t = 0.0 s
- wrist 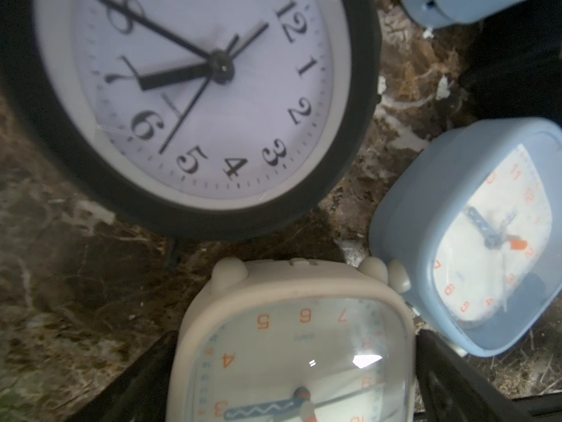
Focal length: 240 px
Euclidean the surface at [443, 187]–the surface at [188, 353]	11 centimeters.
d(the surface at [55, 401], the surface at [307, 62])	16 centimeters.
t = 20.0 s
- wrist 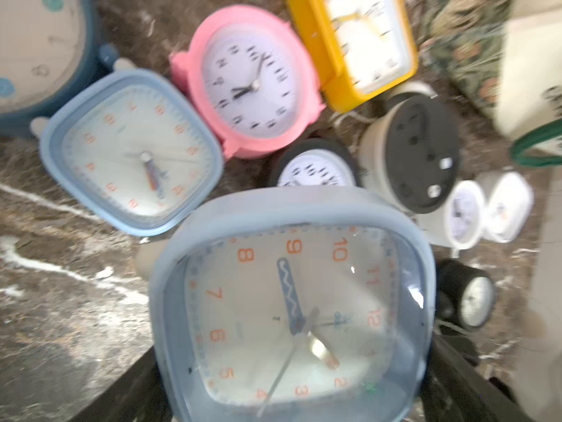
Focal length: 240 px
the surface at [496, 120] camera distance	29 centimeters.
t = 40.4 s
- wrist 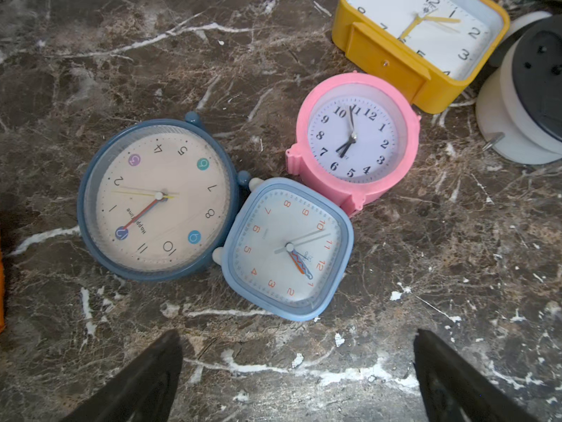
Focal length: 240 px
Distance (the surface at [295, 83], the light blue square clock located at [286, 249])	17 centimeters.
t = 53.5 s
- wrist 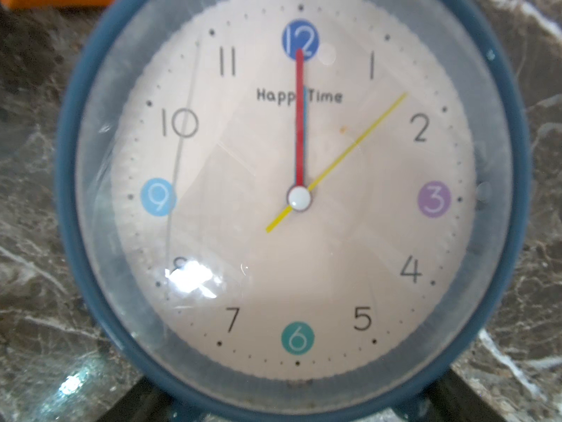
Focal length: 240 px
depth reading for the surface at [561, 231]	10 centimeters.
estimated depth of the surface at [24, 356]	11 centimeters.
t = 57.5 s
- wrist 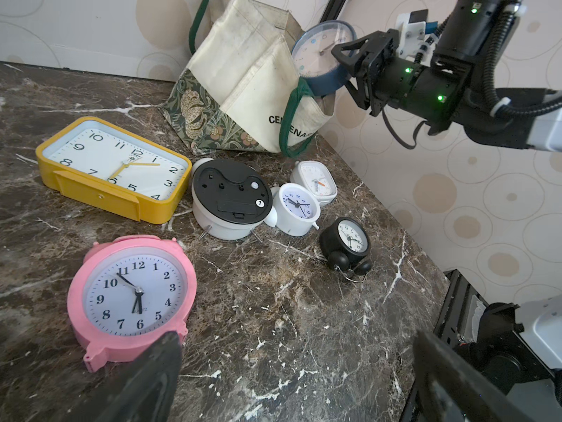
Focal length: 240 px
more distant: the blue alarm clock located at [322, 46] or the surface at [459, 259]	The surface at [459, 259].
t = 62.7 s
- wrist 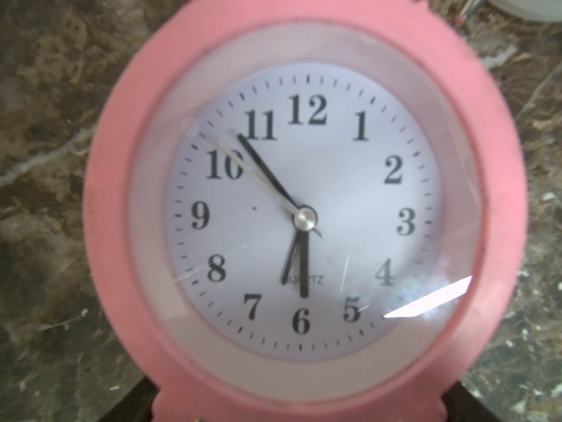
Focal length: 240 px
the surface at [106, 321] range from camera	10 centimeters.
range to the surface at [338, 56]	6 centimeters.
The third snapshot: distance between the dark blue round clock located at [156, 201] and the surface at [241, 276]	9 centimeters.
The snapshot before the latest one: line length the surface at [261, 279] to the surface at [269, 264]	3 centimeters.
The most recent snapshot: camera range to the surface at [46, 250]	10 centimeters.
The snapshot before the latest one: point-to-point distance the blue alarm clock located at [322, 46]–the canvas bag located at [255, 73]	14 centimeters.
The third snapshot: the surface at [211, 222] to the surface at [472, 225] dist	24 centimeters.
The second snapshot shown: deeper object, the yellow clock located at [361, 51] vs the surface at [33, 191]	The yellow clock located at [361, 51].
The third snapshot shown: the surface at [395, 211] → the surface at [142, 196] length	22 centimeters.
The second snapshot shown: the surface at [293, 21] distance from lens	24 centimeters.
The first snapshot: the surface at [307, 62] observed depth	7 centimeters.
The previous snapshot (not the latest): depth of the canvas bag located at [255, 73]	38 centimeters.
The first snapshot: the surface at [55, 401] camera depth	10 centimeters.
